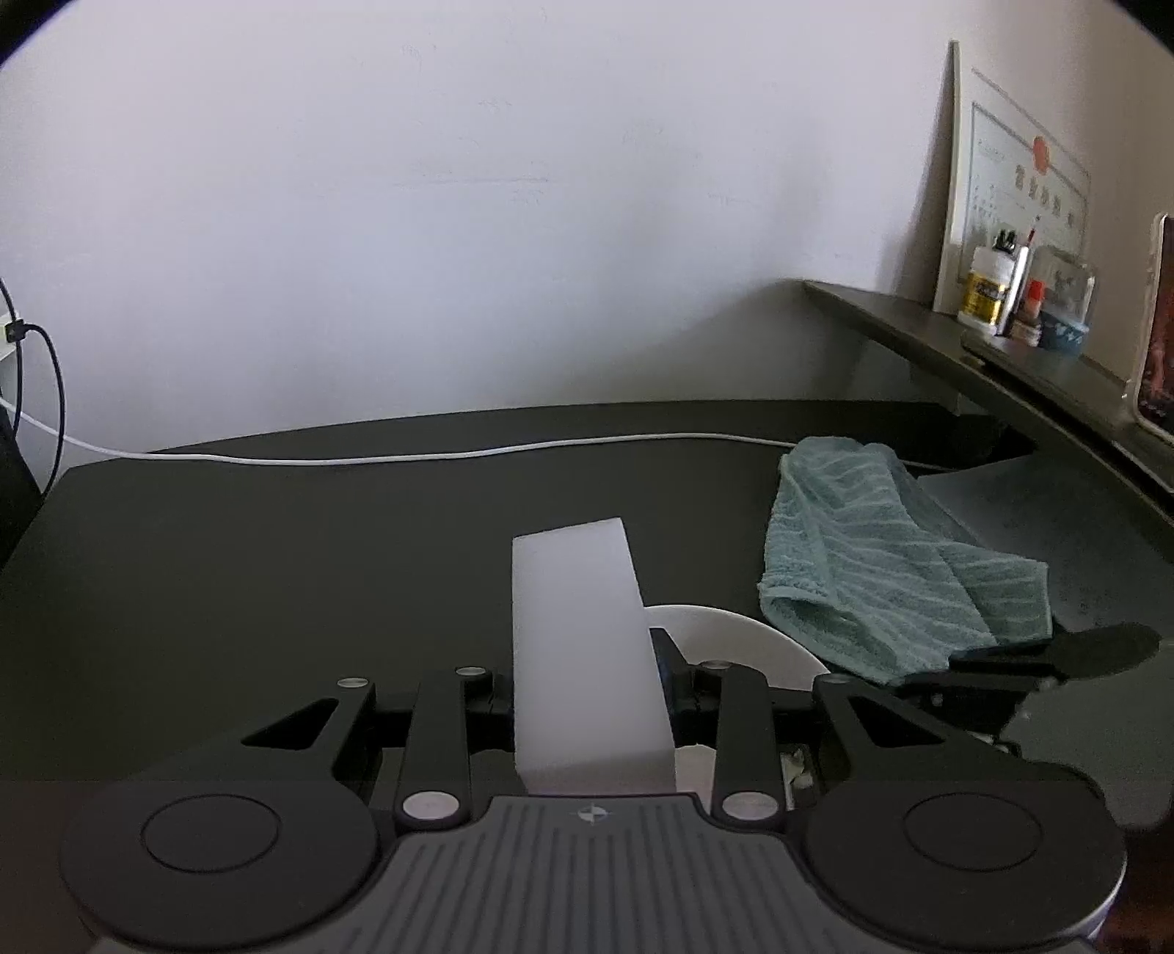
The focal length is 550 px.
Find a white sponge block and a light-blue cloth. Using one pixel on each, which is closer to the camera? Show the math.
White sponge block: pixel (593, 730), depth: about 9.8 cm
Light-blue cloth: pixel (874, 577), depth: about 30.3 cm
Depths: 9.8 < 30.3
Closer to the camera: white sponge block
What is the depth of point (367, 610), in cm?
25.2
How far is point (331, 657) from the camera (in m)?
0.225
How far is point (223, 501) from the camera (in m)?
0.304
